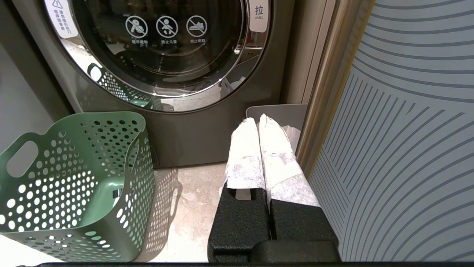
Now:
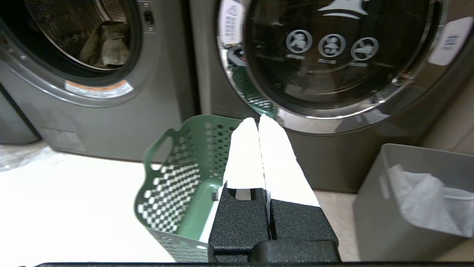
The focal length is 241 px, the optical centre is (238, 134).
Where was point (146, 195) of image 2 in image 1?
[10, 205]
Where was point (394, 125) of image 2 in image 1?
[251, 89]
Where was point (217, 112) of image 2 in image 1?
[89, 109]
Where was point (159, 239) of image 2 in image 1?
[27, 244]
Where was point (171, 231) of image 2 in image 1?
[64, 237]
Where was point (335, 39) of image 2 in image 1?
[167, 20]
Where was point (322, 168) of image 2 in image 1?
[210, 142]
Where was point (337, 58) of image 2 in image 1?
[176, 37]
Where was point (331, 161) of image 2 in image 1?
[215, 134]
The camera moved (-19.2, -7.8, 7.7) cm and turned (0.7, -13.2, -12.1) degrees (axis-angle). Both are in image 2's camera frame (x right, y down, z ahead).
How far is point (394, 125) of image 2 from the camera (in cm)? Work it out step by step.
In image 1: (251, 89)
Lens distortion: small
With the camera's turn undone = (251, 89) rotated by (-0.7, 13.2, 12.1) degrees = (317, 100)
Disparity in x = 317 − 394 = -77 px
Pixels from centre = 317 − 238 = 79 px
Depth = (focal length × move right − pixels from centre × move ahead) ÷ disparity = (241 × (-19.2) − 79 × 7.7) ÷ (-77) = (-4627.2 − 608.3) ÷ (-77) = -5235.5 ÷ (-77) = 68.0 cm
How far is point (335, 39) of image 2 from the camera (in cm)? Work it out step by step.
In image 1: (167, 20)
Lens distortion: small
With the camera's turn undone = (167, 20) rotated by (-0.7, 13.2, 12.1) degrees = (248, 21)
Disparity in x = 248 − 335 = -87 px
Pixels from centre = 248 − 238 = 10 px
Depth = (focal length × move right − pixels from centre × move ahead) ÷ disparity = (241 × (-19.2) − 10 × 7.7) ÷ (-87) = (-4627.2 − 77) ÷ (-87) = -4704.2 ÷ (-87) = 54.1 cm
